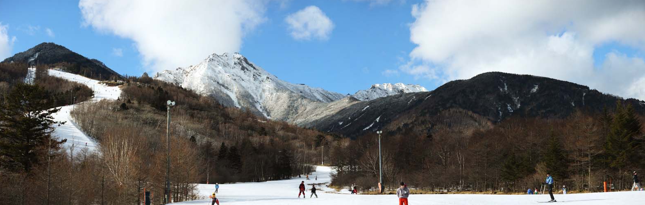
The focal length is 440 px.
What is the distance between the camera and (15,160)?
1693 inches

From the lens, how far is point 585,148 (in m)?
54.8

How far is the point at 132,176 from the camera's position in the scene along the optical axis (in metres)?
49.4

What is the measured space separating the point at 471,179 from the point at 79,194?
53.4m

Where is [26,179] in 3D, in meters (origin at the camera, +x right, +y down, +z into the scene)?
(-29.30, 7.61, 43.71)

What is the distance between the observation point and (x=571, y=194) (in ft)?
102

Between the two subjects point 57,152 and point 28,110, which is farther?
point 57,152

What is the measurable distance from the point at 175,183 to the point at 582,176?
1910 inches

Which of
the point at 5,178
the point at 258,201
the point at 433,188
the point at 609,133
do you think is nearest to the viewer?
the point at 258,201

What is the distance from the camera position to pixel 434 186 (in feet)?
221

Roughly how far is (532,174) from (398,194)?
47856mm

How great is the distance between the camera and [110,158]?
189ft

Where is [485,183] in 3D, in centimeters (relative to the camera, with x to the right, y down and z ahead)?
(2363, 1173, 6379)

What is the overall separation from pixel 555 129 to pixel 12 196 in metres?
78.8

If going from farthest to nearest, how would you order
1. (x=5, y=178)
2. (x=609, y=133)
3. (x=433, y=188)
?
(x=433, y=188) > (x=609, y=133) > (x=5, y=178)

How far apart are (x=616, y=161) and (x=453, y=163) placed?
28.6m

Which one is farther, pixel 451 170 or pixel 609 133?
pixel 451 170

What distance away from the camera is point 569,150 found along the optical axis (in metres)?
58.0

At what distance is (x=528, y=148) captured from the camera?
68855mm

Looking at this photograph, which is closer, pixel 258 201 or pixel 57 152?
pixel 258 201

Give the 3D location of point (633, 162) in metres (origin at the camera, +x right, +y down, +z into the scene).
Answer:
(37.45, 7.23, 52.93)

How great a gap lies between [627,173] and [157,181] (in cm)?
5411

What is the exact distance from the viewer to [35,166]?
44.3 metres
